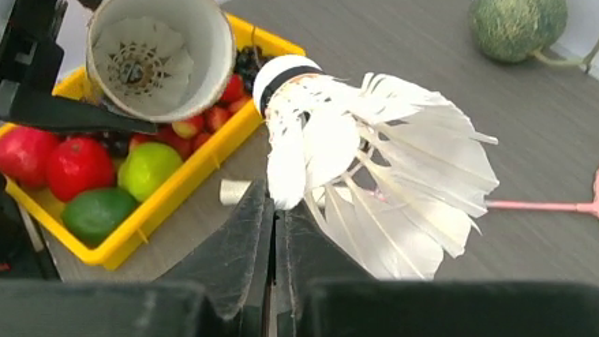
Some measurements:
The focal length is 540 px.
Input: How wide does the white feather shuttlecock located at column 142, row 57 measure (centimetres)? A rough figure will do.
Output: 4
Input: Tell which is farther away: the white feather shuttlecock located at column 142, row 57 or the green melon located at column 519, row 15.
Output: green melon
